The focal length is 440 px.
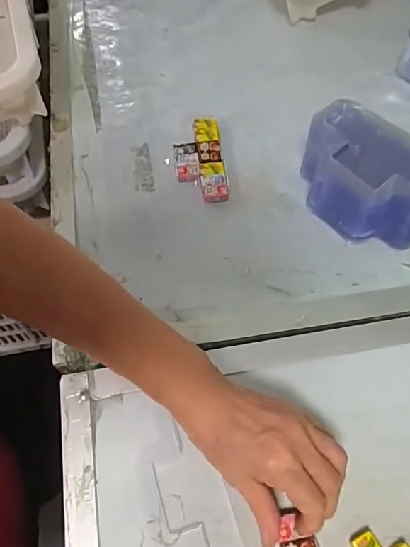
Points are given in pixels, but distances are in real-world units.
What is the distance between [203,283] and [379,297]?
0.17 metres

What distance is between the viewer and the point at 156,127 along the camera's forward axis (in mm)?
524

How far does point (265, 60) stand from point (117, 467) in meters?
0.54

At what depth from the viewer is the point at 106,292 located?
298 millimetres

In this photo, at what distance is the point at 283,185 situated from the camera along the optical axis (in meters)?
0.48

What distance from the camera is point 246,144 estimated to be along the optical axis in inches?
20.10

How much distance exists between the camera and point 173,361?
0.975 ft

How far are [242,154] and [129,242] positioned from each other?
0.542 feet

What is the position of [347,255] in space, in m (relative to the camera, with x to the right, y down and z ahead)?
(0.138, -0.014, 0.435)

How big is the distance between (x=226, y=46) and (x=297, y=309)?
41.0 cm

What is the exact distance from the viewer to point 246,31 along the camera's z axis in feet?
2.10

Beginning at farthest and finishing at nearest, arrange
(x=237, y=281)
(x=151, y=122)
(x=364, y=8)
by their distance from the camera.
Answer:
(x=364, y=8)
(x=151, y=122)
(x=237, y=281)

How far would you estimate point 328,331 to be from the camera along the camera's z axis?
0.39m

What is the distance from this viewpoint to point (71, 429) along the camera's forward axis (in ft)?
1.12

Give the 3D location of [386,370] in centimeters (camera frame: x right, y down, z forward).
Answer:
(15.4, 8.5, 37.1)

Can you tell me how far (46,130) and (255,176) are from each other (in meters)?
0.25

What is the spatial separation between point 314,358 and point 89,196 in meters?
0.29

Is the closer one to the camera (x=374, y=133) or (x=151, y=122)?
(x=374, y=133)

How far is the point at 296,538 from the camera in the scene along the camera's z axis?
0.30 meters

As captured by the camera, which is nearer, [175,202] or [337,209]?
[337,209]

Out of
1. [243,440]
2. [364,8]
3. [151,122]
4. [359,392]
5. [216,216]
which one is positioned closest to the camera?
[243,440]

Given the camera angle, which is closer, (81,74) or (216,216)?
(216,216)

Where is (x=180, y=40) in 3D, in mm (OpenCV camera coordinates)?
(-35, -310, 625)
